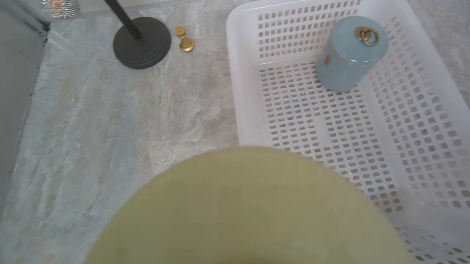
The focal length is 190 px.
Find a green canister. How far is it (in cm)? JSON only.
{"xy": [357, 43], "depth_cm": 26.4}
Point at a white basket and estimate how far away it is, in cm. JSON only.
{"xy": [394, 133], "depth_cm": 29.8}
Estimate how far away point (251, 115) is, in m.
0.24
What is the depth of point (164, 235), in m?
0.06
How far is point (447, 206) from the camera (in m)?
0.24
